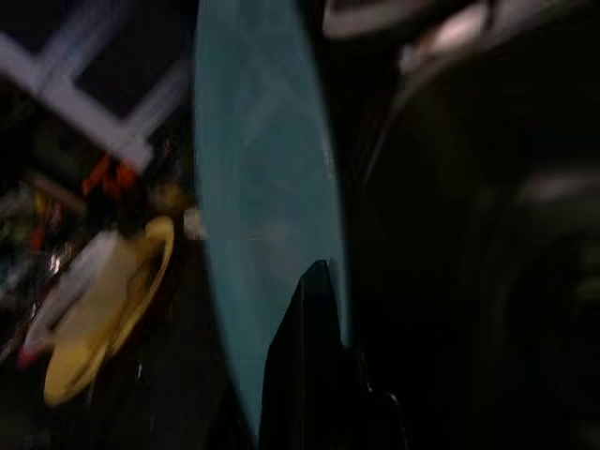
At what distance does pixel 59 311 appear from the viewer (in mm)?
436

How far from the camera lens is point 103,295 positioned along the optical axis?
42.5 cm

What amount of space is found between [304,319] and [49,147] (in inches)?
38.34

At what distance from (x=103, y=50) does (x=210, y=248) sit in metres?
0.412

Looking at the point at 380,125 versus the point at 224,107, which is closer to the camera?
the point at 224,107

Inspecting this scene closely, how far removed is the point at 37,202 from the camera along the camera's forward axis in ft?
2.777

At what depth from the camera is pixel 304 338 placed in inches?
3.16

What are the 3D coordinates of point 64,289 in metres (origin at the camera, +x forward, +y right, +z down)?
(0.464, -0.291, 0.085)

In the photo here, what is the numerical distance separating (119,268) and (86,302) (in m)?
0.049

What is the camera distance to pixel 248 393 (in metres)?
0.180

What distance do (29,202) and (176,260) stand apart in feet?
2.012

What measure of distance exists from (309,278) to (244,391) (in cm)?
11.1

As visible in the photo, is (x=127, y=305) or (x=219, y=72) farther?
(x=127, y=305)

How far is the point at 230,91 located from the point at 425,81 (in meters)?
0.252

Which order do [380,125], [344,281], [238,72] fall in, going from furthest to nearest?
[380,125] → [238,72] → [344,281]

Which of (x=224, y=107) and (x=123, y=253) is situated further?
(x=123, y=253)

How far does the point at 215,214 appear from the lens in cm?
22.2

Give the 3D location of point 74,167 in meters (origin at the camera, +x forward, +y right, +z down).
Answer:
(0.873, -0.523, -0.123)

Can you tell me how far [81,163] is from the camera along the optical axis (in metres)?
0.866

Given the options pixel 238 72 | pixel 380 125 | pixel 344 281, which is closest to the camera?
pixel 344 281

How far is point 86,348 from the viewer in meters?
0.431

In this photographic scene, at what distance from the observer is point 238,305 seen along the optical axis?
208 mm

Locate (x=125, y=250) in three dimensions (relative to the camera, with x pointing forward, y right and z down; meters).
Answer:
(0.451, -0.209, 0.036)
